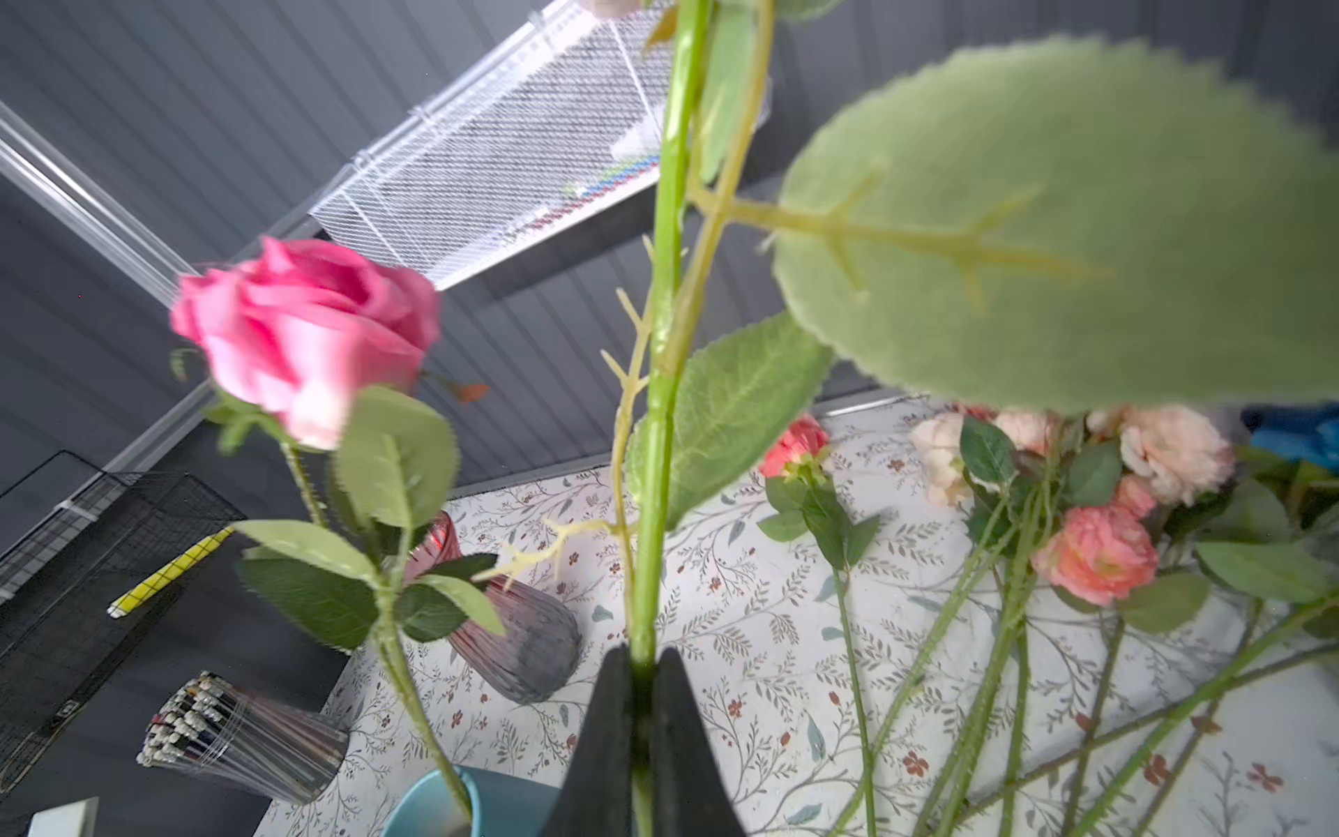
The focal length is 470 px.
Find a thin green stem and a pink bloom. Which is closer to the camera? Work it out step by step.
Thin green stem: at (867, 754), depth ≈ 34.5 cm
Pink bloom: at (314, 323), depth ≈ 11.9 cm
Compare the depths: 11.9 < 34.5
Answer: pink bloom
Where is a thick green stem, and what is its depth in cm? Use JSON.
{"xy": [1118, 635], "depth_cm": 32.4}
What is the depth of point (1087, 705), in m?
0.312
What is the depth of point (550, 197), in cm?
44.2
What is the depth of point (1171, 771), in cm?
27.9
